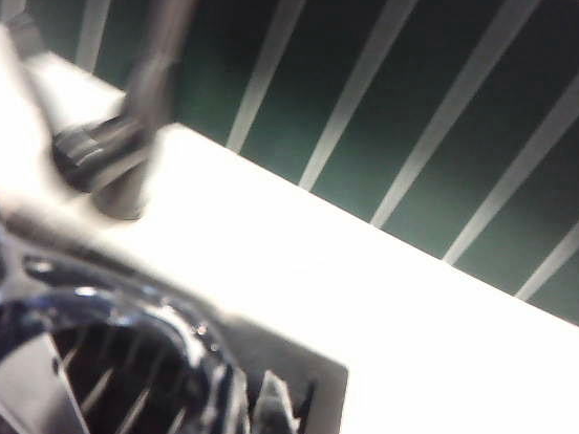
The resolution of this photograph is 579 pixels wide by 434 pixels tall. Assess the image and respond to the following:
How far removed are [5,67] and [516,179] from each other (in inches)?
18.63

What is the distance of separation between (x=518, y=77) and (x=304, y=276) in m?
0.252

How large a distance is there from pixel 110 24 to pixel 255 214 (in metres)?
0.209

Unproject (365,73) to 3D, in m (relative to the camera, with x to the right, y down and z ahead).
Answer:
(0.063, -0.118, 0.391)

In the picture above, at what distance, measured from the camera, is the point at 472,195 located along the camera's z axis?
0.419m

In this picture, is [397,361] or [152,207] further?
[152,207]

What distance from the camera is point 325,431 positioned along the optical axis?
32.9cm

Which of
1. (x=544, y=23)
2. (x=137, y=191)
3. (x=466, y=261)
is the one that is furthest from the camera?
(x=466, y=261)

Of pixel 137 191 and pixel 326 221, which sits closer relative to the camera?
pixel 137 191

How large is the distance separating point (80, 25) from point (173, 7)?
0.147m

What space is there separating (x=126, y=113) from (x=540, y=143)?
0.328m

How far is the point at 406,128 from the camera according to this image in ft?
1.324

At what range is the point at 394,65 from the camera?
38.3 centimetres

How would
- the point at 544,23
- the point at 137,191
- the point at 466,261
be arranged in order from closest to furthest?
1. the point at 544,23
2. the point at 137,191
3. the point at 466,261

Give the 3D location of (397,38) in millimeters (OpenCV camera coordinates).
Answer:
(85, -142, 374)

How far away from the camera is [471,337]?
46.9 cm

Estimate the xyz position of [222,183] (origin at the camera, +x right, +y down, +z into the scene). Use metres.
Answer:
(-0.064, -0.032, 0.456)

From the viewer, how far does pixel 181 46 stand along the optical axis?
40.8cm

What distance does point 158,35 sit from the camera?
12.98 inches

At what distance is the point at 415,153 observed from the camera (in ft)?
1.351

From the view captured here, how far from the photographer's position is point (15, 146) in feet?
1.470

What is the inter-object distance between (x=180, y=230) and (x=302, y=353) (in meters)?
0.163
